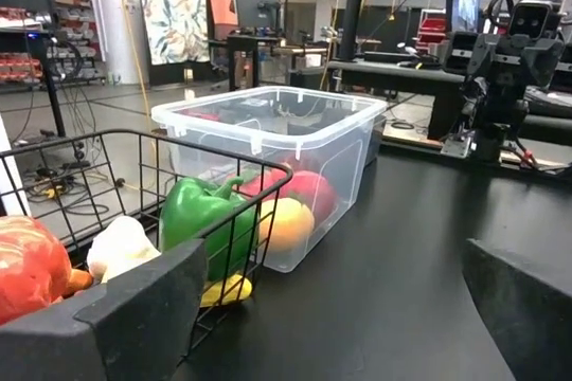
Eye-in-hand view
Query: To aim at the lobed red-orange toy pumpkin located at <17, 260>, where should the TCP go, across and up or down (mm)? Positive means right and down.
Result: (-162, +39)
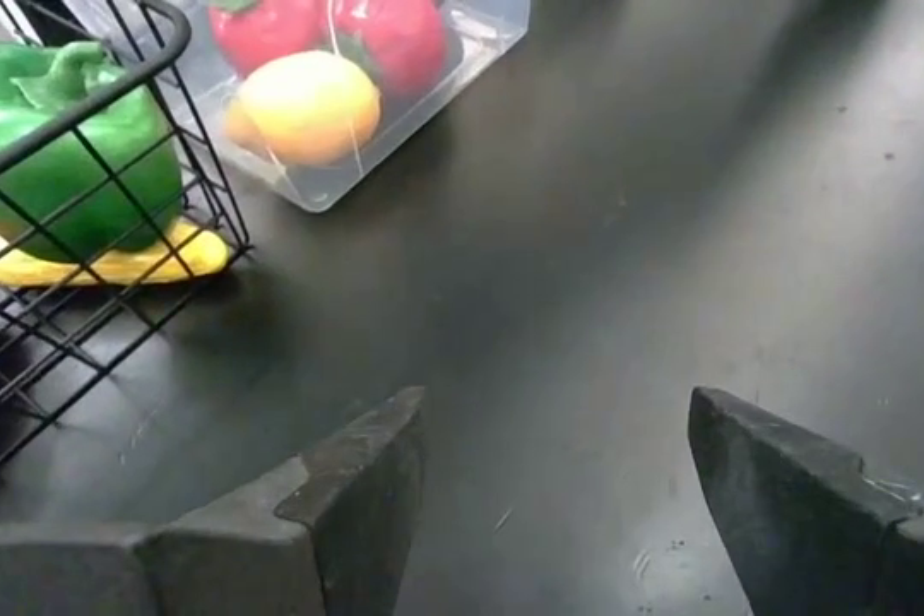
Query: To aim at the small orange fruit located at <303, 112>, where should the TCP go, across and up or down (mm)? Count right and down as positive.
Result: (-106, -56)
